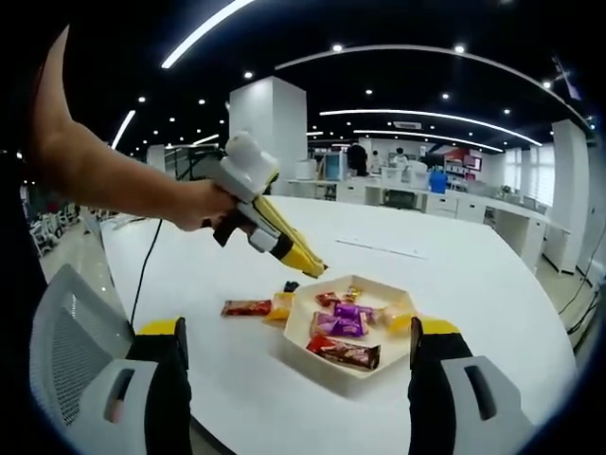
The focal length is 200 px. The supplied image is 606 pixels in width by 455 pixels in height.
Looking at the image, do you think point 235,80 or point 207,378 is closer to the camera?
point 207,378

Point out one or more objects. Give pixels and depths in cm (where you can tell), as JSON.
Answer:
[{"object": "purple packet", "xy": [343, 325], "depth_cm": 26.0}, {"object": "container", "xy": [305, 355]}, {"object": "broad white table", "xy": [492, 284]}, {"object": "orange-yellow packet", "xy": [279, 306], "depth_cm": 31.1}, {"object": "dark red bar", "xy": [347, 353], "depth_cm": 21.6}, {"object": "red-brown bar", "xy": [245, 307], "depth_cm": 31.7}]

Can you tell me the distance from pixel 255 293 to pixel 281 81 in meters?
3.337

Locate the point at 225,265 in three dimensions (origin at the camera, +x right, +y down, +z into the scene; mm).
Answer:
(-189, 88, 483)

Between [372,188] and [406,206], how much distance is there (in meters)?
0.874

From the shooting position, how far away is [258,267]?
476mm

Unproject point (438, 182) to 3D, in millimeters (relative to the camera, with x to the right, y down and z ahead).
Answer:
(1682, -594, 1939)

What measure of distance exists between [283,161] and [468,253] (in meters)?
2.894

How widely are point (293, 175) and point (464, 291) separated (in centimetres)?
313.6

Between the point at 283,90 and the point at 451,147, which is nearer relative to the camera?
the point at 283,90

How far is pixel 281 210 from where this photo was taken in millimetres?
1047

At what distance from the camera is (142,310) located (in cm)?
28.4

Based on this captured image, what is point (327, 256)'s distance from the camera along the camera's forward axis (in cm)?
53.0

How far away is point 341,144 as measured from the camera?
552.3 cm

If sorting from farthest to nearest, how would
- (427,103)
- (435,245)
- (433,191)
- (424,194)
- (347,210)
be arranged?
(427,103), (424,194), (433,191), (347,210), (435,245)

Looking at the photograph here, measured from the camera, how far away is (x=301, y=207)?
1.119 meters

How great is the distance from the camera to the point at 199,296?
1.168 ft

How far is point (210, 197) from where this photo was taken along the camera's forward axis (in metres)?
0.237
